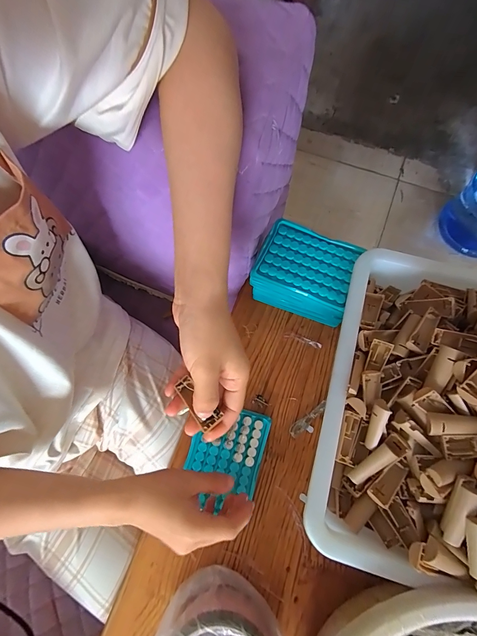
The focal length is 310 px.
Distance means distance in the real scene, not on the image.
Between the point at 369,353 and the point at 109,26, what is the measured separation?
33.9cm

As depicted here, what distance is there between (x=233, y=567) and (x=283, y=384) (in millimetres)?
228

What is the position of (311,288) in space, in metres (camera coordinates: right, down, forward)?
(0.092, -0.037, 0.391)

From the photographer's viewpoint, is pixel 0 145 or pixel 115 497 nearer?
pixel 0 145

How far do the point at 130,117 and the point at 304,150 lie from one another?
3.666 ft

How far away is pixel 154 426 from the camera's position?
42.7 cm

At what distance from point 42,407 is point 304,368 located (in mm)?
335

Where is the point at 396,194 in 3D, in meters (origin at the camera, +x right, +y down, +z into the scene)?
(0.580, -0.452, 1.146)

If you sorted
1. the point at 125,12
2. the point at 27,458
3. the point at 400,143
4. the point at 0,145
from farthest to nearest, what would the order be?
the point at 400,143, the point at 27,458, the point at 0,145, the point at 125,12

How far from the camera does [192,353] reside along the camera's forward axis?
0.239 meters

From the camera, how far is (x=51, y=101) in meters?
0.233

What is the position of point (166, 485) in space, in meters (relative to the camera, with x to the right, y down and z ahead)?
(-0.071, 0.165, 0.308)

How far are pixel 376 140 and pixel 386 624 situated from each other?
4.399ft

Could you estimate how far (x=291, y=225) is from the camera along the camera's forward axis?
424 mm

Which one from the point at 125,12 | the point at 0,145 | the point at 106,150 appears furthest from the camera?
the point at 106,150

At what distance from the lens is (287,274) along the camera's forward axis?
40.0 cm

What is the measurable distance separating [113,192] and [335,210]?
105.7 cm

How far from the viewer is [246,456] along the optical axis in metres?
0.401

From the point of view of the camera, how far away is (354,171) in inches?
46.25

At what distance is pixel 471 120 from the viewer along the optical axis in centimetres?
116.3

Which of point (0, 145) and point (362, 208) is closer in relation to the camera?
point (0, 145)

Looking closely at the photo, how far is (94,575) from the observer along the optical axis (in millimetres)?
385
